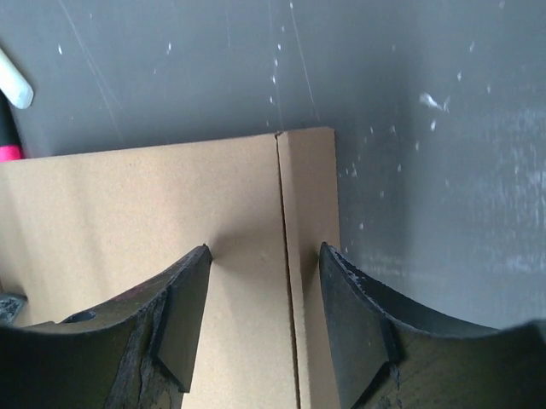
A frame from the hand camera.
pixel <426, 290> observed depth ... 6.8 inches
pixel <18, 236> depth estimate ... 9.1 inches
pixel <143, 200> camera depth ... 6.4 inches
farther item, pixel <325, 190> vs pixel <200, 318> ... pixel <325, 190>
